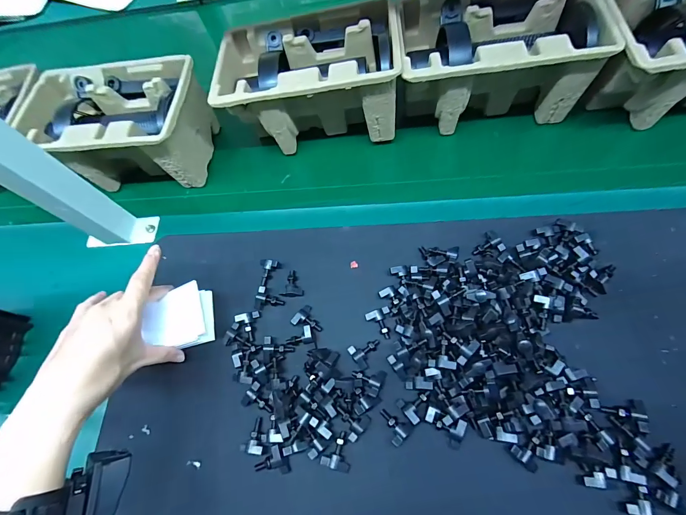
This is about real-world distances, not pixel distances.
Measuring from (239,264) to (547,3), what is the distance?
1.539 feet

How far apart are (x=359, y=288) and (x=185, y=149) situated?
289mm

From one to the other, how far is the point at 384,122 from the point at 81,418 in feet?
1.383

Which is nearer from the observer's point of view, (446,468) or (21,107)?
(446,468)

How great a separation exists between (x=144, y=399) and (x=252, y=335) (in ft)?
0.429

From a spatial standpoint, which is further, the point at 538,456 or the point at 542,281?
the point at 542,281

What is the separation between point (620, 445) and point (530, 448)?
0.242 feet

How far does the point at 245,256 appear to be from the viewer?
0.407m

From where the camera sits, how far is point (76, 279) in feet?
2.242

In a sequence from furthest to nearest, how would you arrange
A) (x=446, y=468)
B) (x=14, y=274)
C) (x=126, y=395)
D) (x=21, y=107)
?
(x=14, y=274) → (x=21, y=107) → (x=126, y=395) → (x=446, y=468)

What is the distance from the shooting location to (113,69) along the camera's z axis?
45.0 centimetres

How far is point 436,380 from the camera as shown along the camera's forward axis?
0.322 meters

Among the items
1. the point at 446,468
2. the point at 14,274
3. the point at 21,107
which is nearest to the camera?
the point at 446,468

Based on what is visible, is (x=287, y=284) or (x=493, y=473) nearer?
(x=493, y=473)

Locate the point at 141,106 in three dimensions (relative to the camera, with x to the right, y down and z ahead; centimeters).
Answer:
(-28.3, -21.2, 47.1)

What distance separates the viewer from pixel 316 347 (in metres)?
0.355

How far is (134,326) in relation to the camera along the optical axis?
29.0cm

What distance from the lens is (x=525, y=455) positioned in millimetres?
282

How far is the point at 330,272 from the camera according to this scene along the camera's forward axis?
0.394 m

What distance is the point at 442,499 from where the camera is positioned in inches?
12.13

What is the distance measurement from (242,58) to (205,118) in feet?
0.317

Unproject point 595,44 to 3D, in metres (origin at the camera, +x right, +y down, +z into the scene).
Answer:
(0.271, -0.228, 0.358)

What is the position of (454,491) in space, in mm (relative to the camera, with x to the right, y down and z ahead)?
(102, 214, 307)
